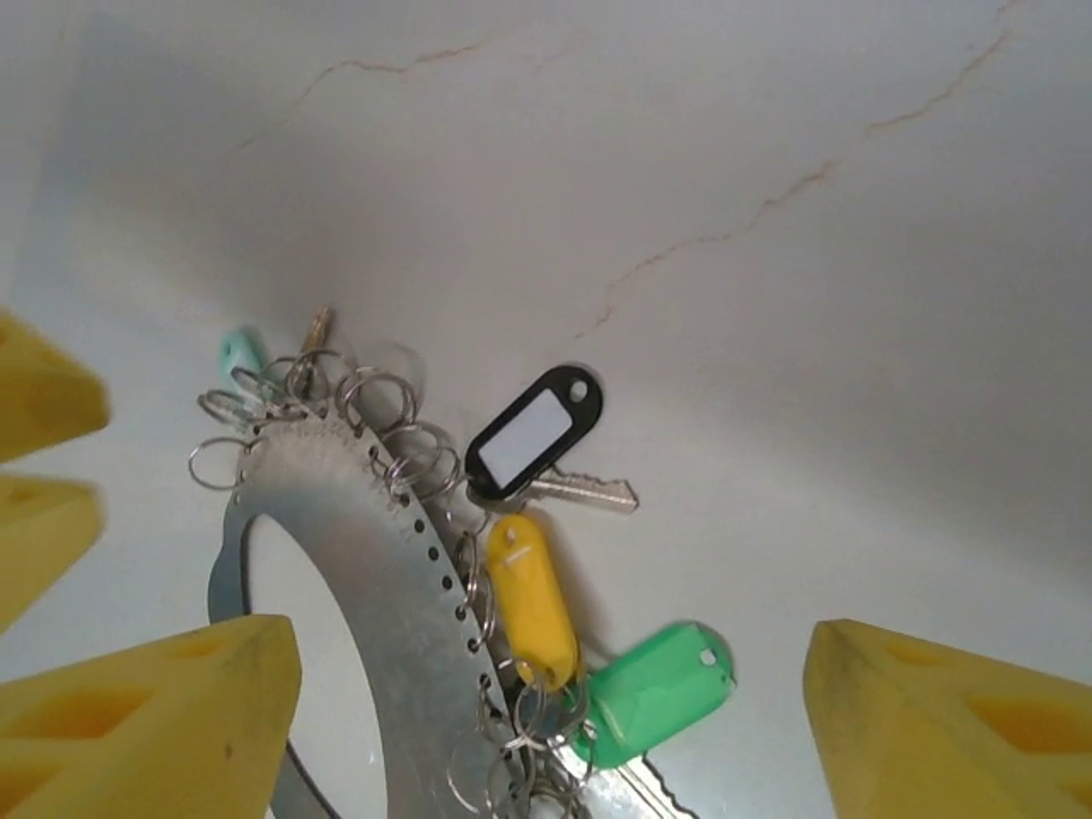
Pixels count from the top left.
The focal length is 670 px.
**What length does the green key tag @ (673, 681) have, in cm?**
approximately 4.7 cm

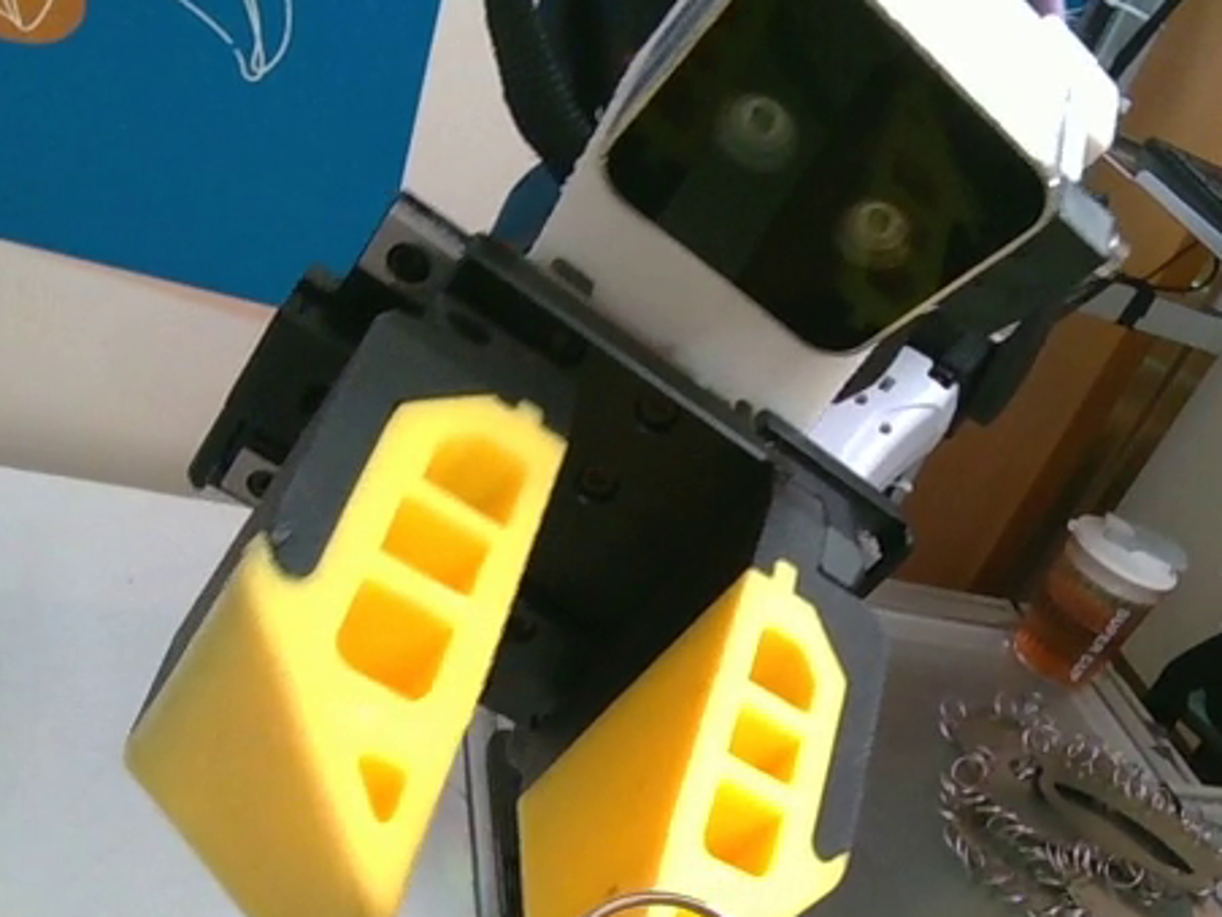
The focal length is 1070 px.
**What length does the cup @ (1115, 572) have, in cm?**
approximately 14.0 cm

